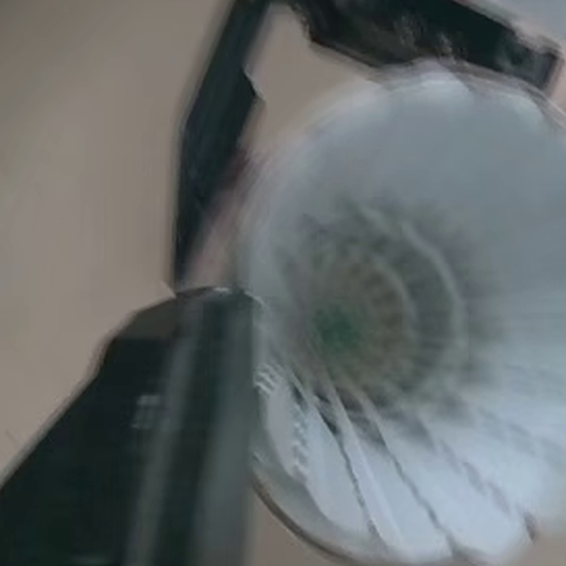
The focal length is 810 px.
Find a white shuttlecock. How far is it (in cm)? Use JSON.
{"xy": [426, 235], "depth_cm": 14.1}
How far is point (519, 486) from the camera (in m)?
0.118
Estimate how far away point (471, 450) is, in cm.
12.5
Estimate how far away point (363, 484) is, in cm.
11.4
